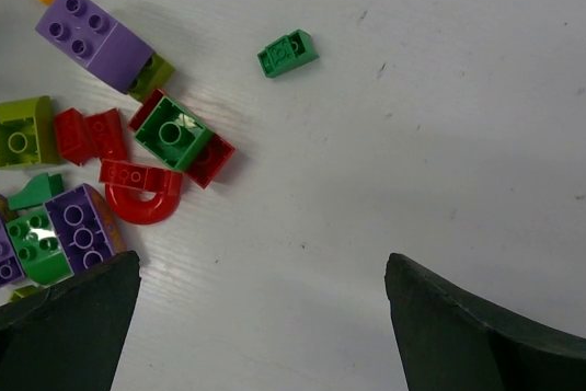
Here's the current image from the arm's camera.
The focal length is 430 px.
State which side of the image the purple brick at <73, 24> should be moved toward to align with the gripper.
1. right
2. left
1
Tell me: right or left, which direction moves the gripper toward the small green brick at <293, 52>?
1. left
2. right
2
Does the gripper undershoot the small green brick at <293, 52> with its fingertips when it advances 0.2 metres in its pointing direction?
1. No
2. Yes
1
